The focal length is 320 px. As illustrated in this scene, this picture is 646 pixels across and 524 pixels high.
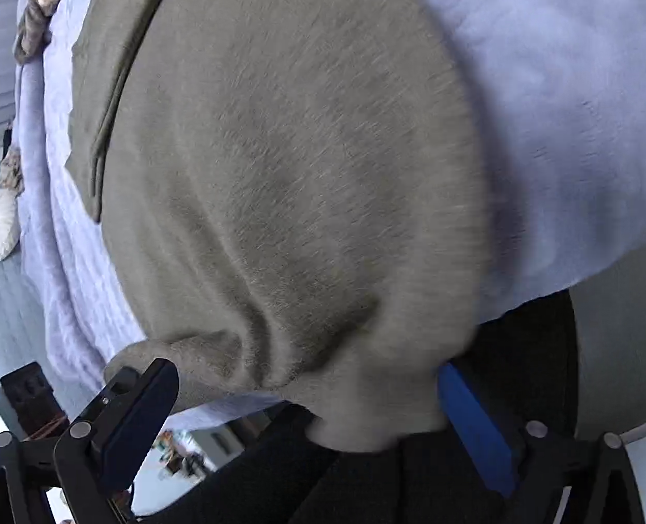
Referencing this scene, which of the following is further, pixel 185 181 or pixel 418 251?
pixel 185 181

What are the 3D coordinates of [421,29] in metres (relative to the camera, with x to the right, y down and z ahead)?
(0.036, -0.083, 0.088)

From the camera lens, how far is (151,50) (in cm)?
18.2

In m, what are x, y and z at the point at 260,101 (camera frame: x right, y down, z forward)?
(-0.029, -0.078, 0.138)

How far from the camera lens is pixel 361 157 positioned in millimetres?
122

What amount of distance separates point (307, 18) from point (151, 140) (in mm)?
164

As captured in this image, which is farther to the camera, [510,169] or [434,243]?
[434,243]

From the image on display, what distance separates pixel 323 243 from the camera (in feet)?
0.48

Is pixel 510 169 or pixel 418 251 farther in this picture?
pixel 418 251

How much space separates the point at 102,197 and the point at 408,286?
1.218 ft

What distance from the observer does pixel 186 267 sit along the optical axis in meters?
0.23

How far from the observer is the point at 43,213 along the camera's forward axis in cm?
54.3

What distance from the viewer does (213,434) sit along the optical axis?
0.95 m

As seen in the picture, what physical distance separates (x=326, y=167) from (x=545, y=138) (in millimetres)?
89

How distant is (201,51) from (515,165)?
0.566ft

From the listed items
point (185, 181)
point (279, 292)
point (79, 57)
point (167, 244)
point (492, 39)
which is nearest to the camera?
point (492, 39)

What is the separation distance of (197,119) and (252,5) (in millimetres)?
77

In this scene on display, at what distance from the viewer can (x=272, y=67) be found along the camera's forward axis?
12.6 centimetres

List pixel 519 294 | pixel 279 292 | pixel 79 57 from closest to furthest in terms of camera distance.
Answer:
pixel 519 294
pixel 279 292
pixel 79 57

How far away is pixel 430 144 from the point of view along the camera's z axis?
4.13 inches

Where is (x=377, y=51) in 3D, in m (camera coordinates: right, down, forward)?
(0.021, -0.079, 0.100)

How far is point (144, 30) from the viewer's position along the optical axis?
179 millimetres

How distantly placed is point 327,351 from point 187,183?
0.457 ft
